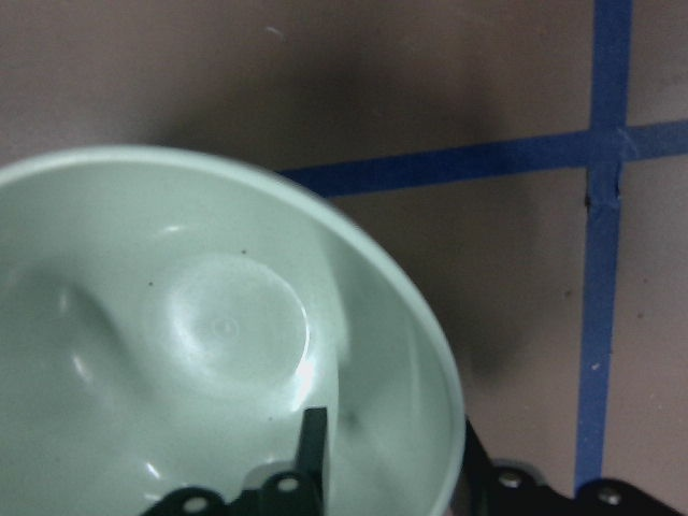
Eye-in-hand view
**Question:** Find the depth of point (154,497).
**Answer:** Somewhere near 16.2 centimeters.

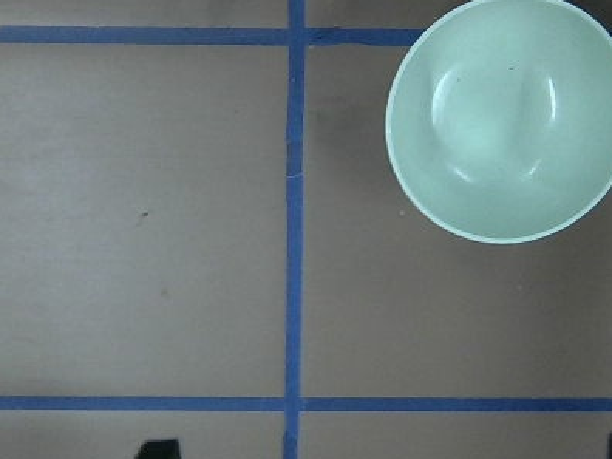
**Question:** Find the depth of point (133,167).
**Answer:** Somewhere near 44.8 centimeters.

